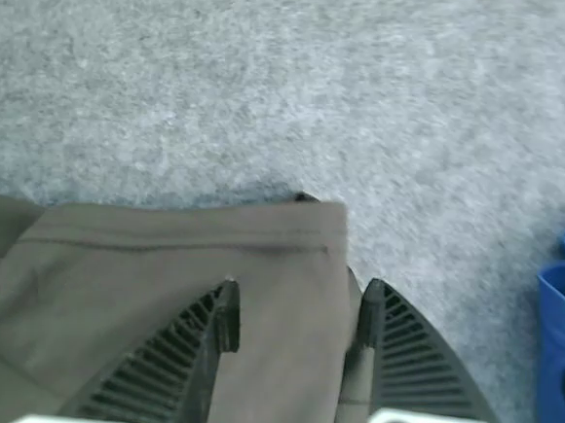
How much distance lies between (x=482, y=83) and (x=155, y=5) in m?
0.15

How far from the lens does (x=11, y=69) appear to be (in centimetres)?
19.3

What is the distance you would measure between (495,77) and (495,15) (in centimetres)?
3.1

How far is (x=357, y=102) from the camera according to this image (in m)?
0.20

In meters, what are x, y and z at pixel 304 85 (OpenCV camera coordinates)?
(0.010, -0.057, 0.200)

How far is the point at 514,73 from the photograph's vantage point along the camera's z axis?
20.7cm

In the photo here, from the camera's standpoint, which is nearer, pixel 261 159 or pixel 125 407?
pixel 125 407

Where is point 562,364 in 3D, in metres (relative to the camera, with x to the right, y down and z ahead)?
(0.106, 0.058, 0.169)

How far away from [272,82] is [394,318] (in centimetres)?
12.9

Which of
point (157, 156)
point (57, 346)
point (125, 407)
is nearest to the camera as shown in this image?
point (125, 407)

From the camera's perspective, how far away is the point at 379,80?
0.20 m

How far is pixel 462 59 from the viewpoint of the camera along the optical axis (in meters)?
0.21

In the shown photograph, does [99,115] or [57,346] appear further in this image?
[99,115]

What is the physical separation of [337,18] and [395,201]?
89 millimetres

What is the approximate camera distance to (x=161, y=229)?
16.3 cm

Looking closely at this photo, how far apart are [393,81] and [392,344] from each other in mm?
141

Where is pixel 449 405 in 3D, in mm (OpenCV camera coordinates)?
(30, 35, 81)

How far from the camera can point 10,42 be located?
0.20 meters

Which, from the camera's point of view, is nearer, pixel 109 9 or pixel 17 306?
pixel 17 306

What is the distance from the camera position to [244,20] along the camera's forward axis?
0.20 meters

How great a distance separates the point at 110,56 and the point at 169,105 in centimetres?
3.4

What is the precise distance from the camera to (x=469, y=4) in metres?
0.21

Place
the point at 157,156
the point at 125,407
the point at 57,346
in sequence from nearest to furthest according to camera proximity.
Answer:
the point at 125,407, the point at 57,346, the point at 157,156
